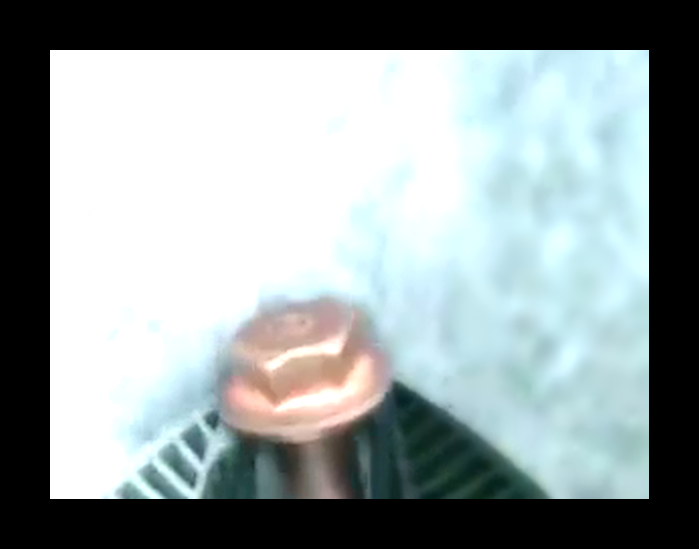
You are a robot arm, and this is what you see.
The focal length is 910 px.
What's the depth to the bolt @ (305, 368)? 10.8 centimetres.
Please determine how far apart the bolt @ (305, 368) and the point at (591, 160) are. 5.1 centimetres.
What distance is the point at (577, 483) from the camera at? 13.4 centimetres.
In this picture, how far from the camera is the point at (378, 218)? 12.2 centimetres.
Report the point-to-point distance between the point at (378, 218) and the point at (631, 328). 4.1 centimetres.
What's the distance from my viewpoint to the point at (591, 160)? 12.7 centimetres.
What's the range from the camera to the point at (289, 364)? 10.8 centimetres.
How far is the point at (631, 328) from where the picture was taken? 13.2 centimetres.
